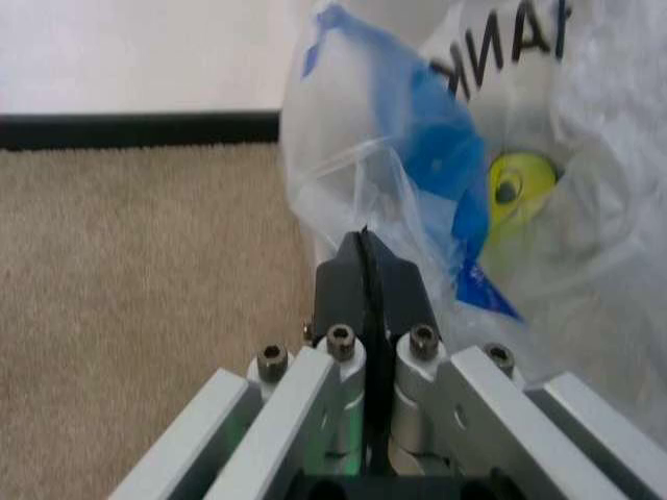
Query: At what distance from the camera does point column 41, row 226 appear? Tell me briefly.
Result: The camera is 0.47 metres from point column 41, row 226.
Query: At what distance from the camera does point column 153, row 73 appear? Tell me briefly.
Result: The camera is 0.47 metres from point column 153, row 73.
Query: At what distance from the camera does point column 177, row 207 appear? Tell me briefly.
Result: The camera is 0.51 metres from point column 177, row 207.
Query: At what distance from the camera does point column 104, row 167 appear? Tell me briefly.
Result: The camera is 0.52 metres from point column 104, row 167.
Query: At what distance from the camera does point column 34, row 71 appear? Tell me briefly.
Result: The camera is 0.44 metres from point column 34, row 71.
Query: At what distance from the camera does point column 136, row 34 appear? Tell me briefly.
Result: The camera is 0.43 metres from point column 136, row 34.
